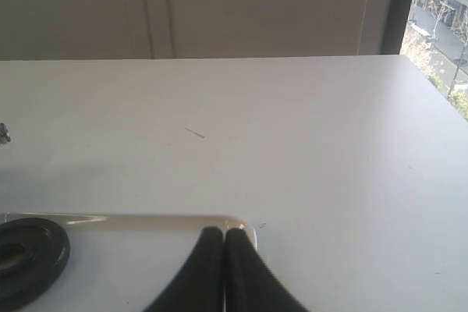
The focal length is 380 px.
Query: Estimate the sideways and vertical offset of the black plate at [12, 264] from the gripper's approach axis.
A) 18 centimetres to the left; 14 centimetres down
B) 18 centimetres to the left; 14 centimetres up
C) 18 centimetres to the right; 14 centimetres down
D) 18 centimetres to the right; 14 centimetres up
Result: A
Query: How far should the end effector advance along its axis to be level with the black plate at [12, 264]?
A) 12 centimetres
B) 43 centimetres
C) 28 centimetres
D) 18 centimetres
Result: D
